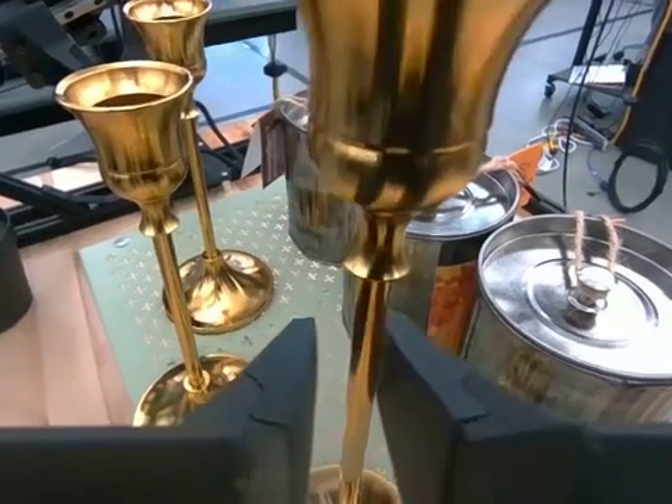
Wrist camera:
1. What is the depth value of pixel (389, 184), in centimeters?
Looking through the camera, pixel (389, 184) is about 6.5 cm away.
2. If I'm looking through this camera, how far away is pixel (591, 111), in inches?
The depth of pixel (591, 111) is 109.2 in.
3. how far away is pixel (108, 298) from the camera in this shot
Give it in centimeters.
Pixel (108, 298) lies at roughly 26.8 cm from the camera.
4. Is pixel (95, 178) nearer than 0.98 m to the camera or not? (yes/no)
yes
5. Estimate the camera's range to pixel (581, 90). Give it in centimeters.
Pixel (581, 90) has a depth from the camera of 292.6 cm.
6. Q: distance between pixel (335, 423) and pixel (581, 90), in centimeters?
Straight-line distance, pixel (335, 423) to pixel (581, 90): 330.1 cm.
